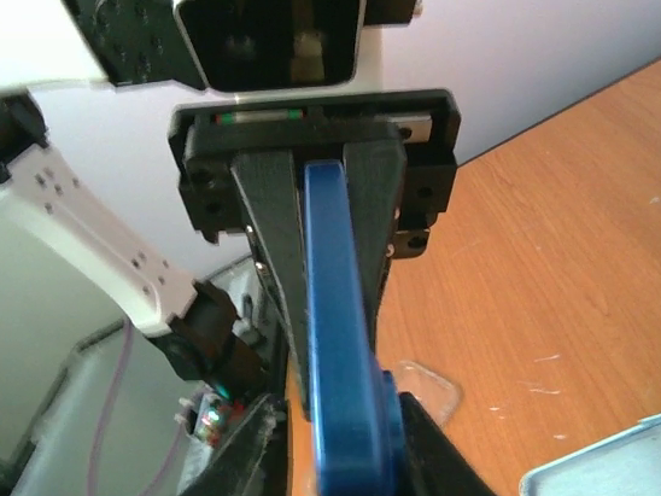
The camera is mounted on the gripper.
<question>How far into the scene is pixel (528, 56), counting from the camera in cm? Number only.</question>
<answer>64.6</answer>
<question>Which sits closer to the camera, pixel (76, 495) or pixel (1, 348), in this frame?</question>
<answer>pixel (76, 495)</answer>
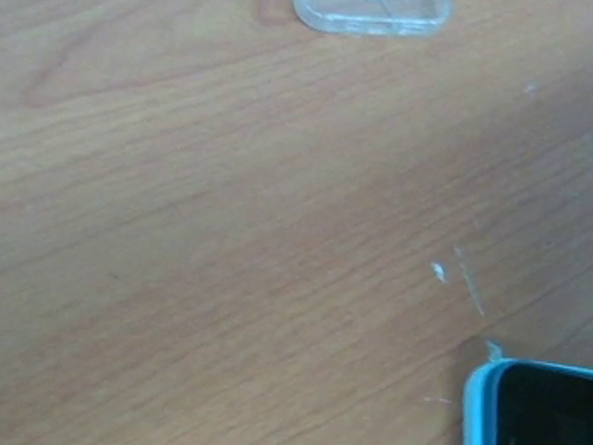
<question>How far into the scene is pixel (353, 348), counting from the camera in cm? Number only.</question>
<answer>24.1</answer>
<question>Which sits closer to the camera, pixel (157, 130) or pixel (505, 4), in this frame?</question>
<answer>pixel (157, 130)</answer>
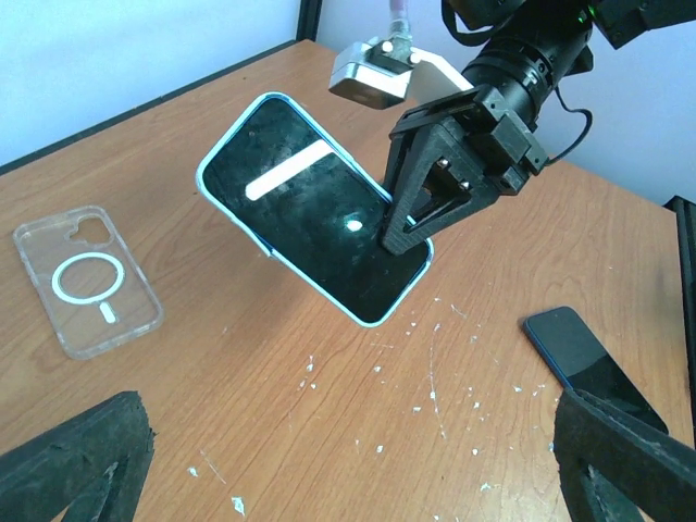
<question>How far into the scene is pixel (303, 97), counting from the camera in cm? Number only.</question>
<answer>65.4</answer>
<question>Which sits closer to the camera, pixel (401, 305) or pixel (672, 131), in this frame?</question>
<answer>pixel (401, 305)</answer>
